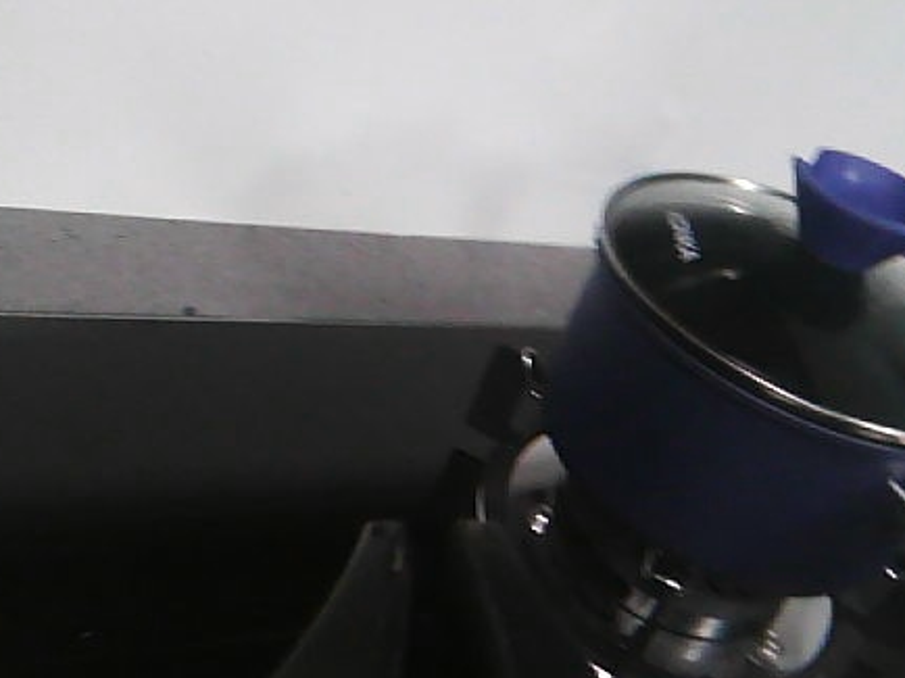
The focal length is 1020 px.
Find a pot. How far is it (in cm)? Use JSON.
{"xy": [776, 393], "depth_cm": 32.3}
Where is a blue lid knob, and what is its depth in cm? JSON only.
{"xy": [864, 215], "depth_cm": 34.8}
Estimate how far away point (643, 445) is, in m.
0.364
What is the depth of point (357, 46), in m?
0.556
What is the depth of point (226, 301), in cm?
53.2
